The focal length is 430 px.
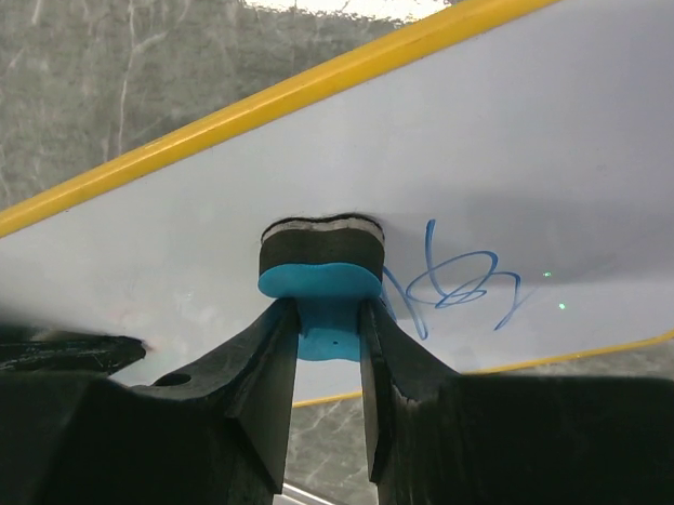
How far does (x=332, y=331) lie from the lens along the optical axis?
143 mm

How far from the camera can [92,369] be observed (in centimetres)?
19.1

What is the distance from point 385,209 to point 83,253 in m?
0.106

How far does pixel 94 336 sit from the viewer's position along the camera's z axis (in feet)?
0.644

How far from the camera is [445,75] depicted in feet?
0.311

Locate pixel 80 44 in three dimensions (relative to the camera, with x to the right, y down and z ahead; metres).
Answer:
(-0.170, -0.138, 0.279)

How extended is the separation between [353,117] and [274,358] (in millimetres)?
60

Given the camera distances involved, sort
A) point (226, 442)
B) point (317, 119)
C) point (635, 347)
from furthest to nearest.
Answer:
point (635, 347)
point (317, 119)
point (226, 442)

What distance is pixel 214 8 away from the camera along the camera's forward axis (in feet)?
0.777

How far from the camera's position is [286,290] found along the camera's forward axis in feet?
0.420

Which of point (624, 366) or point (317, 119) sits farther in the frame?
point (624, 366)

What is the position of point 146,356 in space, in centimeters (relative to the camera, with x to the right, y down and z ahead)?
(-9.4, 5.1, 21.1)

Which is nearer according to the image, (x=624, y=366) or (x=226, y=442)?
(x=226, y=442)

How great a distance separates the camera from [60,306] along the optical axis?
0.580ft

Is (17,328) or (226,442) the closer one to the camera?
(226,442)

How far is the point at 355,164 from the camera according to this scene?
11.5 cm

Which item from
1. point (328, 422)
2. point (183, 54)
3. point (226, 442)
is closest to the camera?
point (226, 442)

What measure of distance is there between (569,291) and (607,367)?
10.6 centimetres

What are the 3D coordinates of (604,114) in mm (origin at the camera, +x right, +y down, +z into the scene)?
(76, -39, 118)

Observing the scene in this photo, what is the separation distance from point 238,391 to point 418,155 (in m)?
0.075

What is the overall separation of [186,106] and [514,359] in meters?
0.247

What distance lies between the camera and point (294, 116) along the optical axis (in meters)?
0.104

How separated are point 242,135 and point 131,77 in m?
0.217
